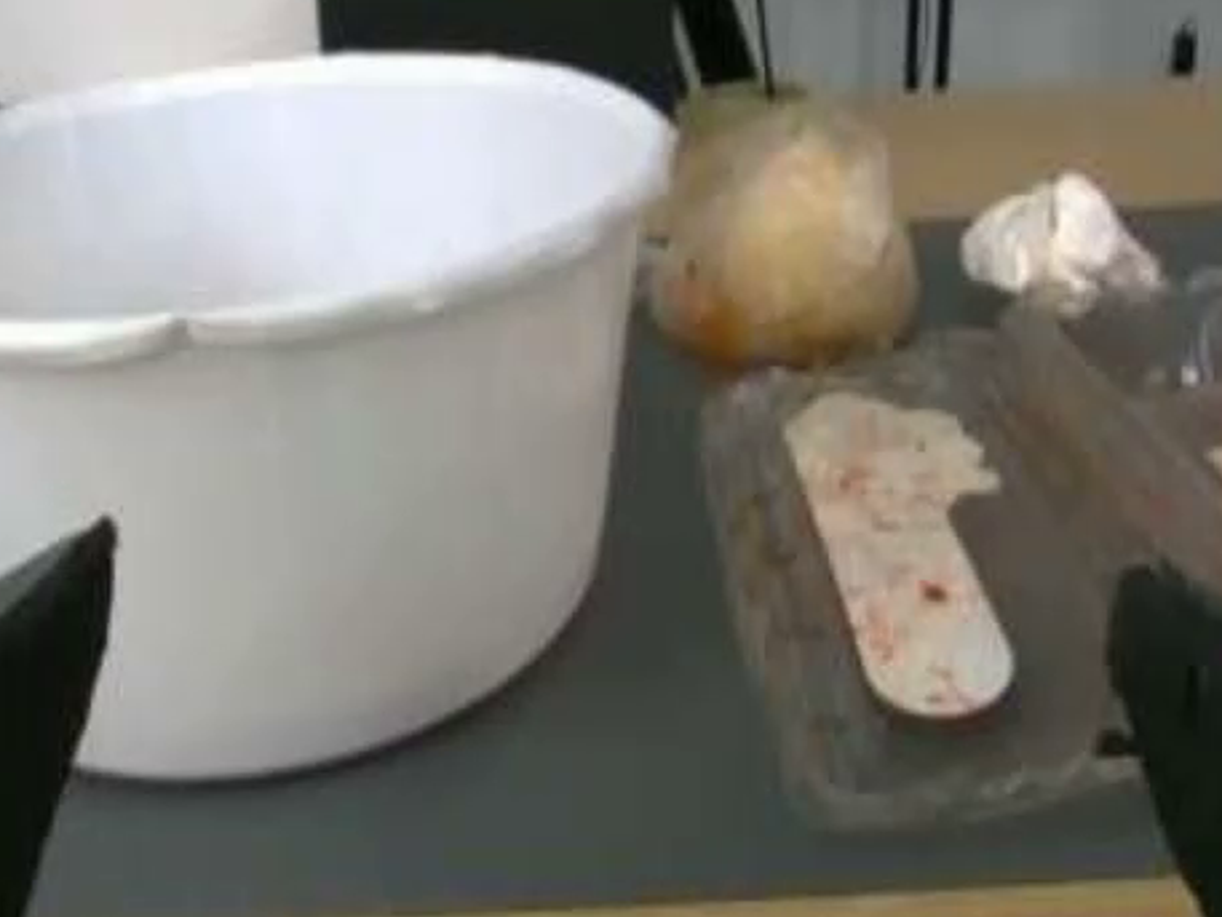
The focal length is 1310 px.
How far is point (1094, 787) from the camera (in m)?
0.282
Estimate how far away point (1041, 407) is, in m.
0.395
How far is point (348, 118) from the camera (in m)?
0.436
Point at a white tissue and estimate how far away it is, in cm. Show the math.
Pixel: (1046, 244)
Edge pixels: (982, 283), (1124, 227)
Span in the image = sqrt((1124 - 982)**2 + (283 - 227)**2) = 153 px
True span ~ 5.9 cm
Distance from the camera = focal length * true span / span in the image = 1310 * 5.9 / 153 = 50.5 cm
